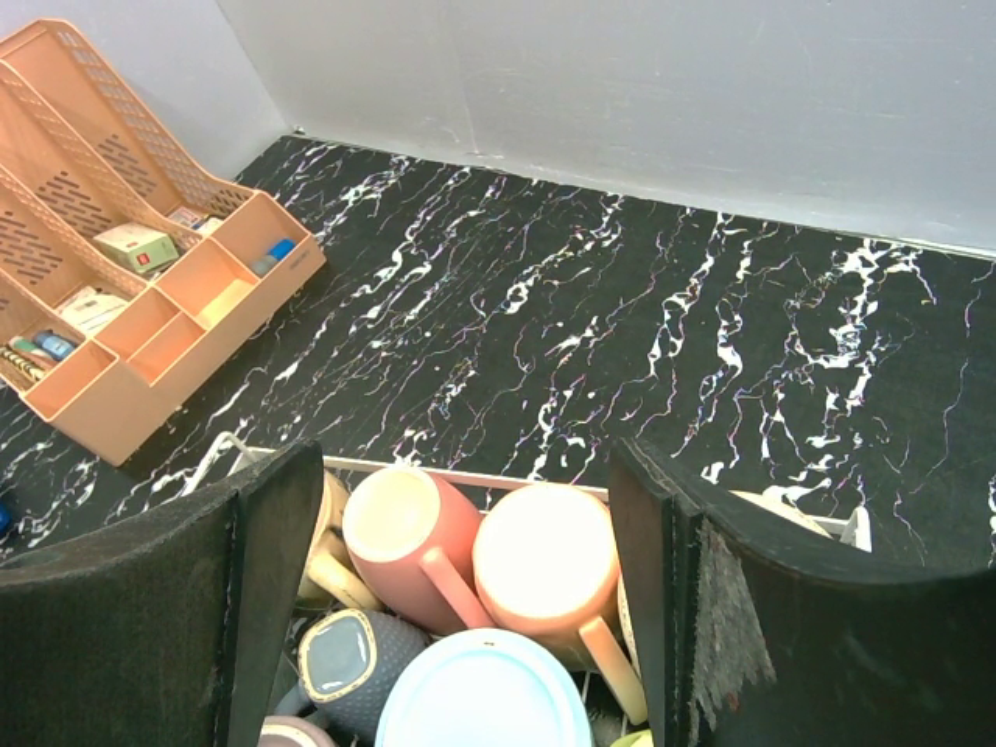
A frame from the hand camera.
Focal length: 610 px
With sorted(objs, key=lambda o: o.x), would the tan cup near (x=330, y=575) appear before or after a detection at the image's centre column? before
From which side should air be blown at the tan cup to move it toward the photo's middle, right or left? left
